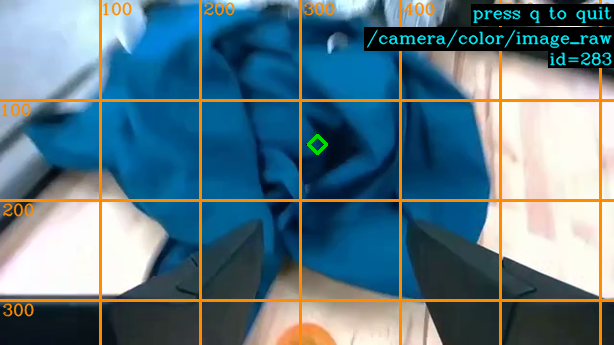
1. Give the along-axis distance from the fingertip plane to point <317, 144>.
roughly 149 mm
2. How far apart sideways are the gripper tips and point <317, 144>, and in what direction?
left: 5 mm
